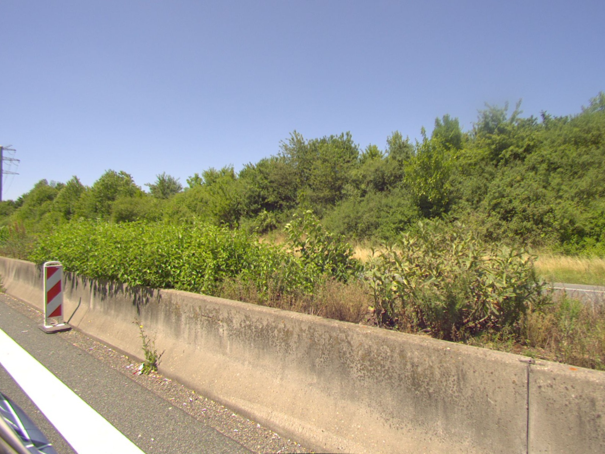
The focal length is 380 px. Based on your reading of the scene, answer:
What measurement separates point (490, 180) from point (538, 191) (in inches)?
165

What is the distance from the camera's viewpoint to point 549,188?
22286 mm

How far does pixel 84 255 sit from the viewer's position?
5.71 metres

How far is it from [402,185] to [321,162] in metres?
10.7

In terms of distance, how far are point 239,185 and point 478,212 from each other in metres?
29.1

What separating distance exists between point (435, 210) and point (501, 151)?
6.38 meters

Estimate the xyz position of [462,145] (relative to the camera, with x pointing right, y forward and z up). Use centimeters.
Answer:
(1381, 3211, 686)

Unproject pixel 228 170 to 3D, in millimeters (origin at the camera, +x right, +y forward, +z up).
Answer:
(-10616, 54826, 7978)

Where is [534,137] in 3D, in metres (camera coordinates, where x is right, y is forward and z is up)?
(15.41, 24.62, 5.78)

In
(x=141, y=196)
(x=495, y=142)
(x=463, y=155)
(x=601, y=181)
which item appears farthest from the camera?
(x=141, y=196)

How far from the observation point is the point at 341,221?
3027 centimetres

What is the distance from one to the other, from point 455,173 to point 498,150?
11.1 ft

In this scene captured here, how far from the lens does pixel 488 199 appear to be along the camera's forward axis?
23356 mm

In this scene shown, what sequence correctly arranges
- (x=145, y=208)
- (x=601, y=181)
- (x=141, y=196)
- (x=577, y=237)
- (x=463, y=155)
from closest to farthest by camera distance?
1. (x=577, y=237)
2. (x=601, y=181)
3. (x=463, y=155)
4. (x=145, y=208)
5. (x=141, y=196)

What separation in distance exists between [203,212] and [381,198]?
25.1 m

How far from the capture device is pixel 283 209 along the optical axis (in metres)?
39.8

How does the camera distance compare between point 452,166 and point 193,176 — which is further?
point 193,176

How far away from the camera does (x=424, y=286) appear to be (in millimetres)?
13714

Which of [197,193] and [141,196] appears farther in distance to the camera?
[141,196]

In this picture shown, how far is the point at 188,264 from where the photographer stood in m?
4.38

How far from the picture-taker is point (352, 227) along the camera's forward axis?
29.3 metres

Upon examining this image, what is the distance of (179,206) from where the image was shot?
53.8 m

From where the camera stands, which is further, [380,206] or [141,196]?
[141,196]
